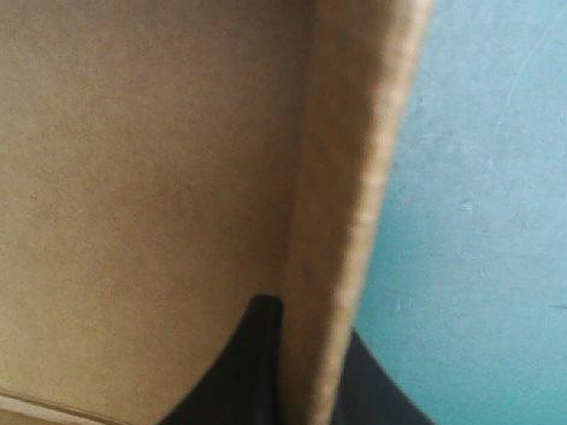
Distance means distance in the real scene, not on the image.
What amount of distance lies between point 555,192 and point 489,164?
24mm

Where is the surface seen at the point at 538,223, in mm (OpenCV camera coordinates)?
(87, 4, 204)

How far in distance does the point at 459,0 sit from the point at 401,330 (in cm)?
11.4

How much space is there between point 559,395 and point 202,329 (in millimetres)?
126

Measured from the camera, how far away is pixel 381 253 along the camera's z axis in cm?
20.8

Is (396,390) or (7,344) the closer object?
(396,390)

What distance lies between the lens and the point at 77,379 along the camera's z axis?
212 millimetres

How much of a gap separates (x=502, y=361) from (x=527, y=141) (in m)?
0.077

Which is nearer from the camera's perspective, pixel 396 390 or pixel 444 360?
pixel 396 390

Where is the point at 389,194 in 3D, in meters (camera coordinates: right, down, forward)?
(0.037, -0.006, 0.205)

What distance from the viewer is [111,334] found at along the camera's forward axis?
8.21 inches

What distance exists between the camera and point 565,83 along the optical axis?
7.71 inches

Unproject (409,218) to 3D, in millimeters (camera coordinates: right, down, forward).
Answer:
(44, 2, 206)

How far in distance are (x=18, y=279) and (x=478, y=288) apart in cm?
15.8

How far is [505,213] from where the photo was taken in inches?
8.02

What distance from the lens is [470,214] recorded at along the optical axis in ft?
0.672

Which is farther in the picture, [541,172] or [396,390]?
[541,172]

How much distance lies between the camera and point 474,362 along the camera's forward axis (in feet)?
0.696

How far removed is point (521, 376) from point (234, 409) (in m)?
0.162

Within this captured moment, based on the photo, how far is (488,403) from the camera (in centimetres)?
21.4

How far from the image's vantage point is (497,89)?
0.198m
